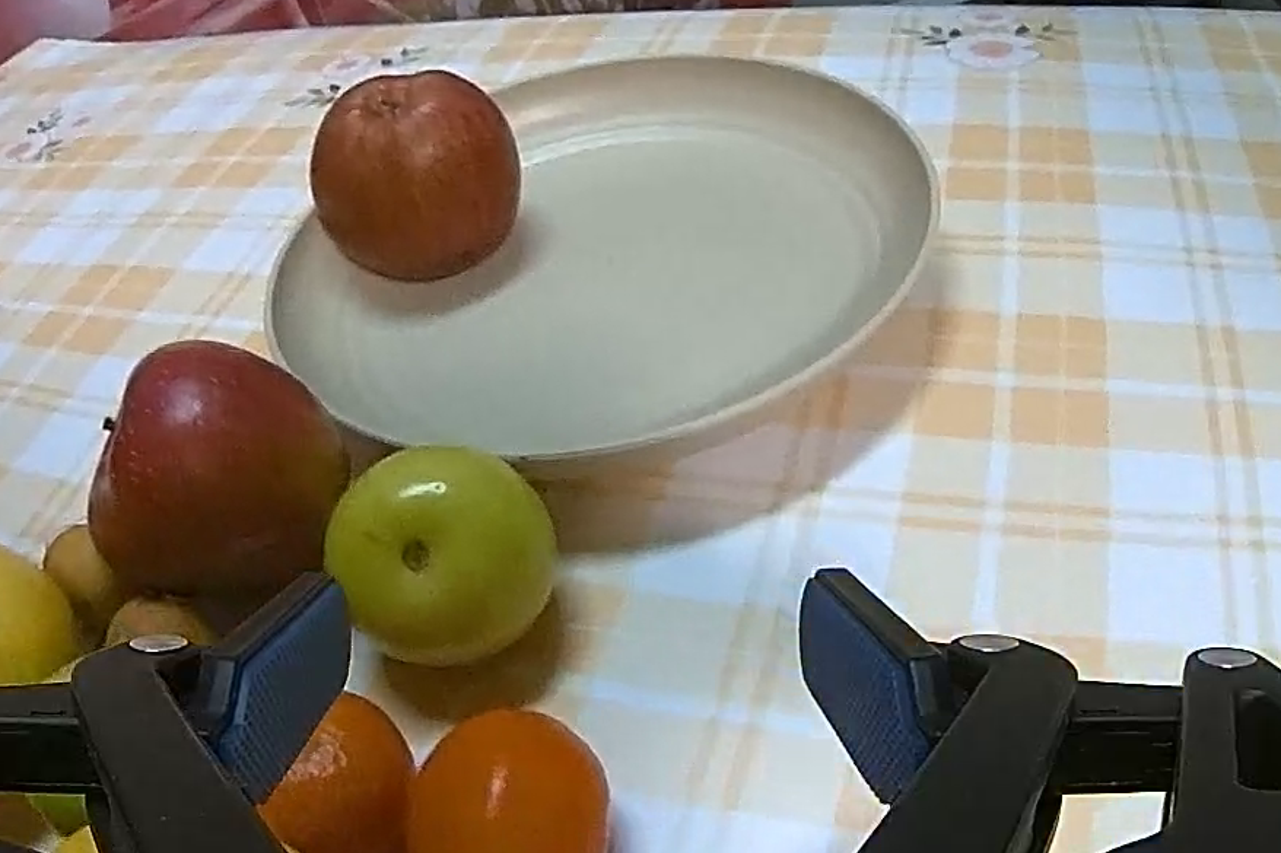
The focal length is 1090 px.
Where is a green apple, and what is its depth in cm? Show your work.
Position in the image: (439, 553)
Edges: (389, 456), (498, 652)
Apparent size = √((498 - 389)² + (652 - 456)²) = 224 px
True size ≈ 4.6 cm
Depth = focal length · true size / apparent size = 1090 · 4.6 / 224 = 22.4 cm
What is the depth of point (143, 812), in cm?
6.6
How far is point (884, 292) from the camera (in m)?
0.267
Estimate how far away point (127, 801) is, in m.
0.068
